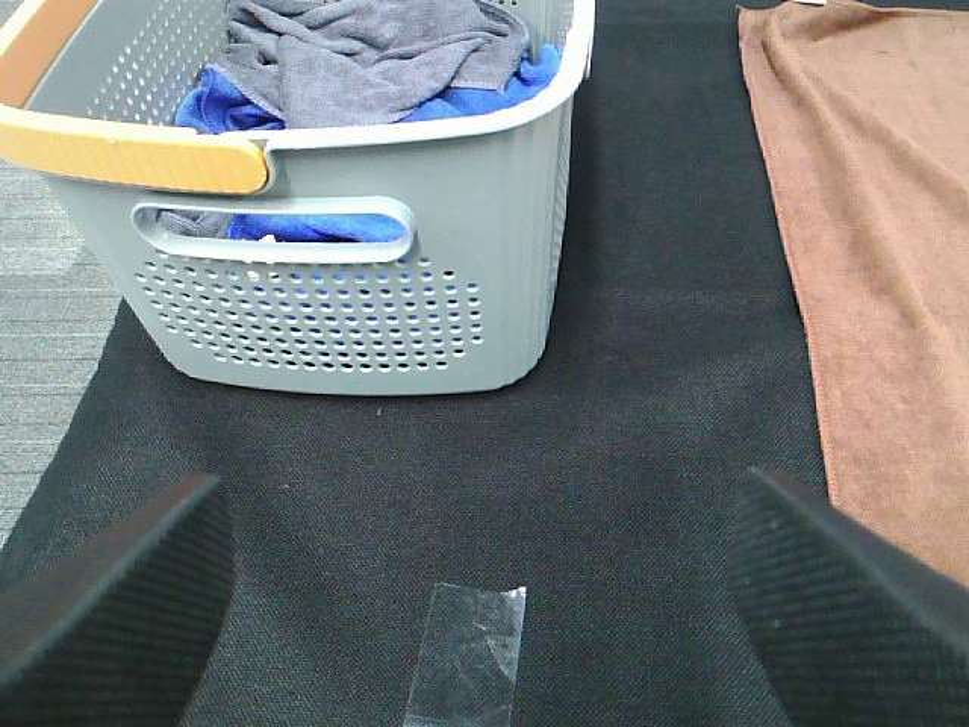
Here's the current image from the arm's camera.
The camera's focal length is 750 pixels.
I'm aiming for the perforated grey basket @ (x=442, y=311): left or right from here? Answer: left
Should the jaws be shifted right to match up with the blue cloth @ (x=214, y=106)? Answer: No
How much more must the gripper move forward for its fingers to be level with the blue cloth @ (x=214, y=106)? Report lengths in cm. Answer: 40.8
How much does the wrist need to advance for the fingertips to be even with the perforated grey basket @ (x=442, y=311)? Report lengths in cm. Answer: 23.3
